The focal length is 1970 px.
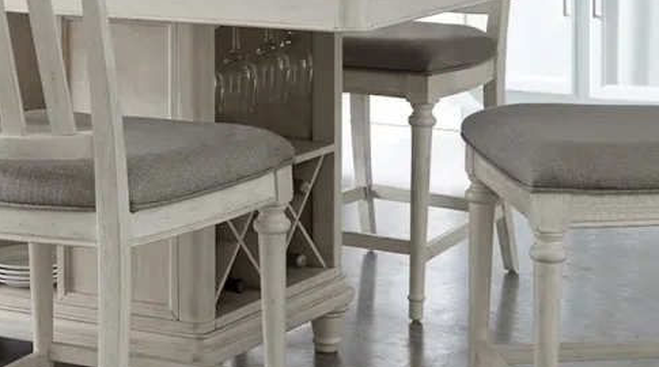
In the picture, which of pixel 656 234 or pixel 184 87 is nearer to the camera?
pixel 184 87

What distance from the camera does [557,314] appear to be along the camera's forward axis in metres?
2.90

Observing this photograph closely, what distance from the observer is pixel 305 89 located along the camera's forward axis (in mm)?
3763

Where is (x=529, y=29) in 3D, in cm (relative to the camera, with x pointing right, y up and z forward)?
(60, 47, 598)

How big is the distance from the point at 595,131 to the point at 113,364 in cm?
84

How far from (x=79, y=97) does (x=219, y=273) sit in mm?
407

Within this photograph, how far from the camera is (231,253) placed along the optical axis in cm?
353

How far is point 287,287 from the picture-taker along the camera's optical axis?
362cm

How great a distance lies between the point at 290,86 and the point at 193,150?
92 cm

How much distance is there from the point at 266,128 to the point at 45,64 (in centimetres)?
114

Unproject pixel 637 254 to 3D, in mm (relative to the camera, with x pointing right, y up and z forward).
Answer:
(704, -162, 4576)

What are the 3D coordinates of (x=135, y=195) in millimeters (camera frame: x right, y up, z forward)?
(-269, -16, 2726)

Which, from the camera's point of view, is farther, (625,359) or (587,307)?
(587,307)

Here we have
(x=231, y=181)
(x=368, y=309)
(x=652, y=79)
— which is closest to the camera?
(x=231, y=181)

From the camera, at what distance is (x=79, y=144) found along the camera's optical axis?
106 inches

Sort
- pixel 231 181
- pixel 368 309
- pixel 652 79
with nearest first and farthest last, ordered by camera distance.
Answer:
pixel 231 181, pixel 368 309, pixel 652 79

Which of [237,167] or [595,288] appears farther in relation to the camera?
[595,288]

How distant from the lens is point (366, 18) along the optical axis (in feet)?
9.54

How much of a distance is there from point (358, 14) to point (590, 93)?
312cm

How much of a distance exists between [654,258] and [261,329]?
1328 millimetres

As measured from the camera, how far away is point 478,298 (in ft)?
10.4

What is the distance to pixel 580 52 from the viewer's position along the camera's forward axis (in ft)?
19.4

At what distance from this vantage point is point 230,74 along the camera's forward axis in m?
3.61
